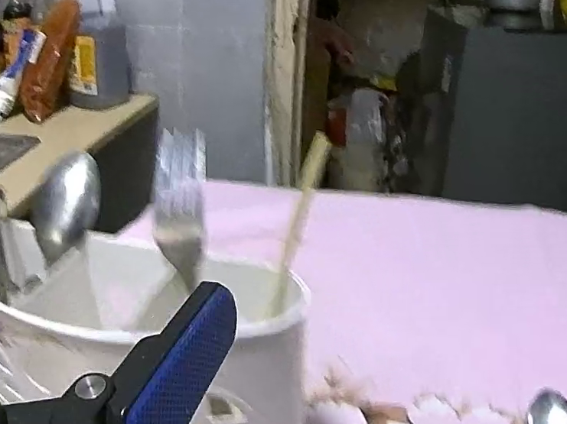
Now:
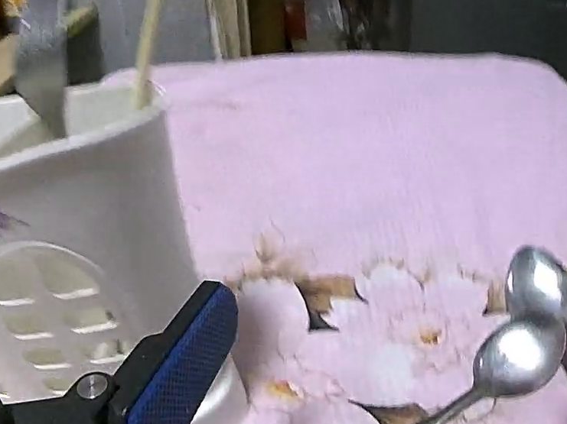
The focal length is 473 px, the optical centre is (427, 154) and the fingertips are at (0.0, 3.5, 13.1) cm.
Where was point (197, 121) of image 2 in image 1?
[271, 250]
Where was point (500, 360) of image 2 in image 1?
out of view
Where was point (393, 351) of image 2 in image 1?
out of view
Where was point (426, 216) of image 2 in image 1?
[466, 358]
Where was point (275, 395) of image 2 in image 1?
out of view
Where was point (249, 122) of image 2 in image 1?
[319, 257]
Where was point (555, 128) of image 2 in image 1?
out of view
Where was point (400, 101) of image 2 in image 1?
[448, 248]
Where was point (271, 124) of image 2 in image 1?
[338, 262]
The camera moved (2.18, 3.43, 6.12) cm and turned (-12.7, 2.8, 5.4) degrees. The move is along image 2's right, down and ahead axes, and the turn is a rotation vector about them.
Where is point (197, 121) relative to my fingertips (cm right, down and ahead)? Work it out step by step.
Same point in image 1: (271, 250)
Lens distortion: too large to triangulate
Depth ≈ 32.0 cm
Right of the camera ≈ -17.0 cm
Down from the camera ≈ -2.4 cm
Offset = (right, down, depth) - fingertips = (-17.0, -2.4, 32.0) - (0.0, 3.5, 13.1) = (-17.0, -5.9, 18.9) cm
Between the fingers? no
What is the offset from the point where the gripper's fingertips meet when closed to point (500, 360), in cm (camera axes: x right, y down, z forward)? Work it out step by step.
Same point in image 1: out of view, so can't triangulate
Depth ≈ 19.3 cm
Right of the camera ≈ 3.2 cm
Down from the camera ≈ 9.1 cm
Offset = (right, down, depth) - fingertips = (3.2, 9.1, 19.3) - (0.0, 3.5, 13.1) = (3.2, 5.6, 6.2) cm
Between the fingers? no
